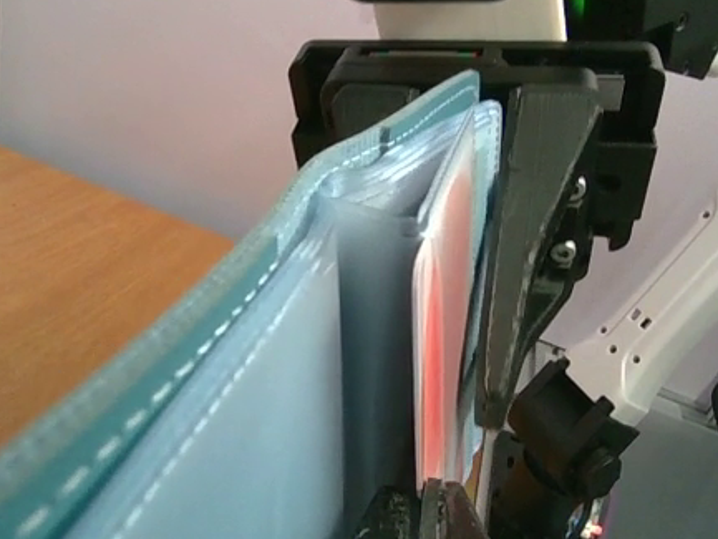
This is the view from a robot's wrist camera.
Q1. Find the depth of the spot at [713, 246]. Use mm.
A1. 423 mm

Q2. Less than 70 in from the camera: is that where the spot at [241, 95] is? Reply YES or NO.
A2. YES

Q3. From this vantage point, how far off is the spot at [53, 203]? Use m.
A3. 0.771 m

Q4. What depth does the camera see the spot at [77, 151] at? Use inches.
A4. 34.0 in

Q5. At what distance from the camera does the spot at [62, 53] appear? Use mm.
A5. 819 mm

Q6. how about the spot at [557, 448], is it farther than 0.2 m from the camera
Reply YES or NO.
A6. YES

